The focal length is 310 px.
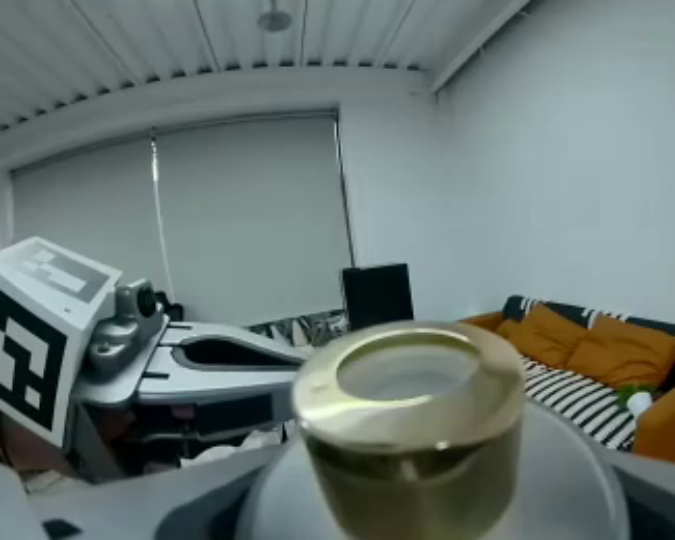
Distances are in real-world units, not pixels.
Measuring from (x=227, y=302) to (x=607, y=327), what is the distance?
3210 mm

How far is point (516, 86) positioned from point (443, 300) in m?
2.147

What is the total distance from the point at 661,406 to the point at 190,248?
3660 millimetres

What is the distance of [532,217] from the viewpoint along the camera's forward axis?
1971 mm

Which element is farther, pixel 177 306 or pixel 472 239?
pixel 177 306

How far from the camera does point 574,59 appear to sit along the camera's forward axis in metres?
1.359

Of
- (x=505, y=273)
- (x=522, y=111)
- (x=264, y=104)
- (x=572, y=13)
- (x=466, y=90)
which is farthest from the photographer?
(x=264, y=104)

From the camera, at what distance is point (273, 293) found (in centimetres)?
326.6

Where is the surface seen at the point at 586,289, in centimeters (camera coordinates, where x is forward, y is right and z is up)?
(152.7, 151.3, -10.4)

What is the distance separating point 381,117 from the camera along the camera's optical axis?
3.057m

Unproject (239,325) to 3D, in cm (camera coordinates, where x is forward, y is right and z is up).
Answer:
(324.9, -99.7, -53.9)

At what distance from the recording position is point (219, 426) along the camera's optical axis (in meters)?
0.161

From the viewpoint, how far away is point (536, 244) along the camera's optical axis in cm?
195.9

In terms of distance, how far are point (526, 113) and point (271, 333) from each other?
115.02 inches

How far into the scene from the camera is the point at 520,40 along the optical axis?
179.4cm

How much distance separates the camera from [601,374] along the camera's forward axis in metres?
1.116

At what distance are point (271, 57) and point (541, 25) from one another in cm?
225.3

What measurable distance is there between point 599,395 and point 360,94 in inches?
127.23

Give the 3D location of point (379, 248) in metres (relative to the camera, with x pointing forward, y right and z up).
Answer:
(3.143, 0.404, 0.221)

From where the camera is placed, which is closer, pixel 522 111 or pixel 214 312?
pixel 522 111

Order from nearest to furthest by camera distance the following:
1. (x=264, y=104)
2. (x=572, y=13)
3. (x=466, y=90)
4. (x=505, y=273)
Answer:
(x=572, y=13) → (x=505, y=273) → (x=466, y=90) → (x=264, y=104)

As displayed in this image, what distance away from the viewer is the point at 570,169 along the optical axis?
1.557m

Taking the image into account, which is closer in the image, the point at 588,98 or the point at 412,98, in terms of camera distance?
the point at 588,98
